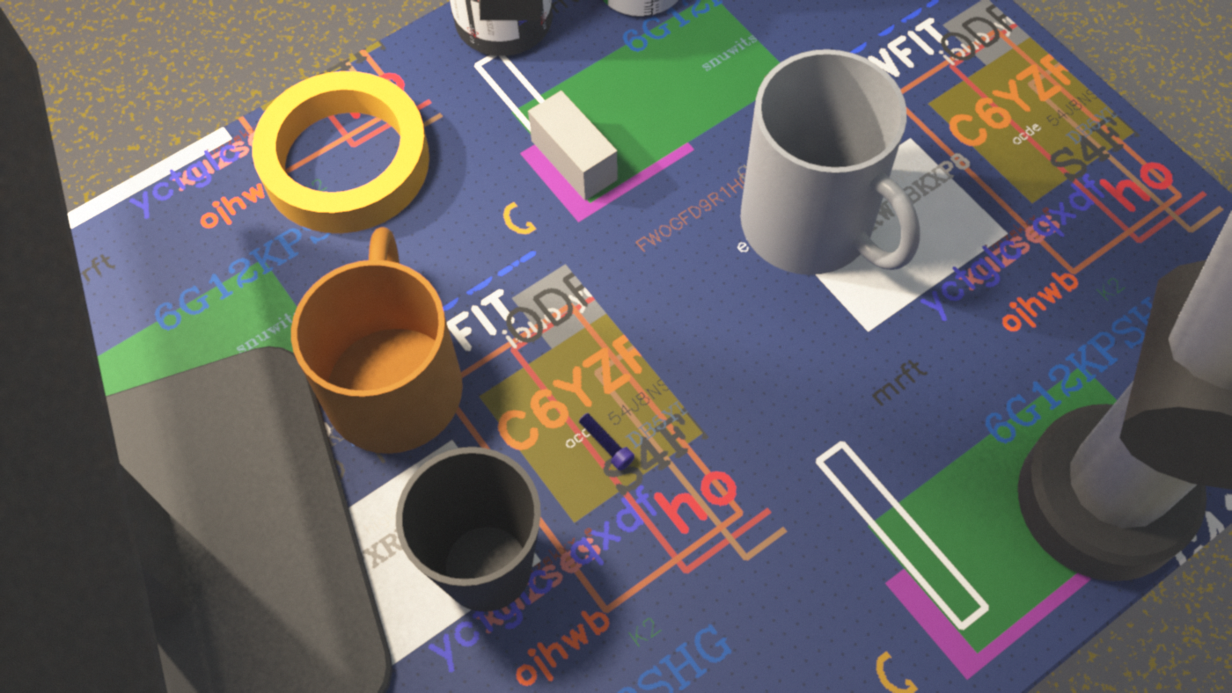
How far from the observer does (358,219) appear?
0.774m

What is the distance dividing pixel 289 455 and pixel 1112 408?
0.428 m

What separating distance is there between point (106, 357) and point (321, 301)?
153 mm

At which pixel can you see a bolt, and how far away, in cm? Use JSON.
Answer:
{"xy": [607, 442], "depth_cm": 71.1}

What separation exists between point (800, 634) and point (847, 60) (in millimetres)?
309

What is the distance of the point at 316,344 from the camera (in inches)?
27.74

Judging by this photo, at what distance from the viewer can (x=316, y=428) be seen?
717mm

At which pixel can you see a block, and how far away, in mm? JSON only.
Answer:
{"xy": [573, 145], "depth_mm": 773}

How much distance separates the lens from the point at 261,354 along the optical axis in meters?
0.737

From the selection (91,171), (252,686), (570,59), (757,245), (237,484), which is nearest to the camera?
(252,686)

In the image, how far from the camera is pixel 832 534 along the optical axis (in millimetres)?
696

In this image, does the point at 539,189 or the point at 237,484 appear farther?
the point at 539,189

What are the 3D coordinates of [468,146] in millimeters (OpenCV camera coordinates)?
(-92, -125, 812)

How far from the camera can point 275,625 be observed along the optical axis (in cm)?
66.8

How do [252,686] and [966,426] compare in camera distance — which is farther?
[966,426]

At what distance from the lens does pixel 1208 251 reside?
0.771 m

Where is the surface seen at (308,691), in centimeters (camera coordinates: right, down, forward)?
(-15.5, 17.4, 65.3)

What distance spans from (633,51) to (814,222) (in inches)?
7.98

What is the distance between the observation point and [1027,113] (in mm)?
817
